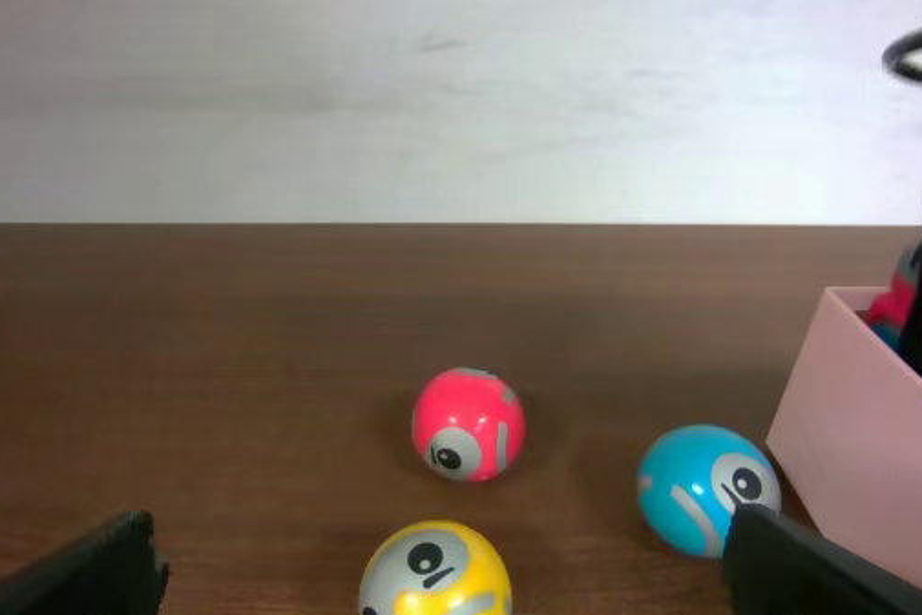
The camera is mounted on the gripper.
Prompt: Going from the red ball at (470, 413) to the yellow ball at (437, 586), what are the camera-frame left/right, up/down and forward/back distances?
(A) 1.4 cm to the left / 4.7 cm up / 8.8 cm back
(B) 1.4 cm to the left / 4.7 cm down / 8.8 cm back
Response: B

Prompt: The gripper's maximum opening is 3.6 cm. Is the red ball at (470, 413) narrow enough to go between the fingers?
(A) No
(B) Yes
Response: A

